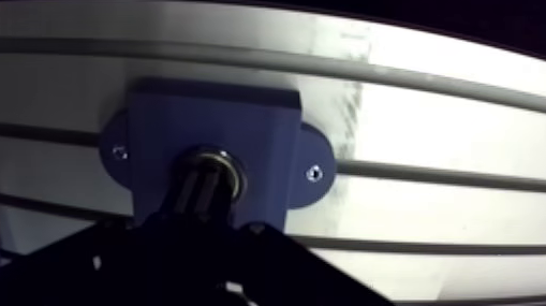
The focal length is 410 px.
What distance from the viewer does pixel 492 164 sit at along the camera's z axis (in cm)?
20.6

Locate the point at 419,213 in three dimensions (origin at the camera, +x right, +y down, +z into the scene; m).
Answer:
(0.083, 0.034, 0.220)

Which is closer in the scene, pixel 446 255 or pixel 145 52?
pixel 145 52

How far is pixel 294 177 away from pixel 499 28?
0.139 m

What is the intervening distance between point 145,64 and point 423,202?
0.163 m

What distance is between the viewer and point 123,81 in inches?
7.46

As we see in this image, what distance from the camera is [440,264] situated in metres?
0.239

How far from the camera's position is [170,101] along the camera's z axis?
16.9cm

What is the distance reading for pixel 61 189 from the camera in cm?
21.7

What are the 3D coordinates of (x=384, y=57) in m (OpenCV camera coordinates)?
(0.052, -0.044, 0.182)

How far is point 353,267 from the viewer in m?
0.239

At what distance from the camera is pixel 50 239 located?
0.771 feet

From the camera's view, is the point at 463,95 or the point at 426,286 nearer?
the point at 463,95

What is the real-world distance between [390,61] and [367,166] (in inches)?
2.28

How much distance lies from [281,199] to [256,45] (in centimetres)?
7.0

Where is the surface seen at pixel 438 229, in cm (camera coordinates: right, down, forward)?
(9.7, 4.5, 22.5)

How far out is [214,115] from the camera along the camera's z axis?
172 millimetres

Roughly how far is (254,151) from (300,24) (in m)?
0.060

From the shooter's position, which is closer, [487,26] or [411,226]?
[487,26]

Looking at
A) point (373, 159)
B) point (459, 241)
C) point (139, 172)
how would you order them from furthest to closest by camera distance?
point (459, 241) → point (373, 159) → point (139, 172)

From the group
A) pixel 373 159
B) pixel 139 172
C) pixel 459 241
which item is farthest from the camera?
pixel 459 241

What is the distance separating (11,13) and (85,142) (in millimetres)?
82

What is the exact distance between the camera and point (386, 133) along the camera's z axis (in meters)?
0.199
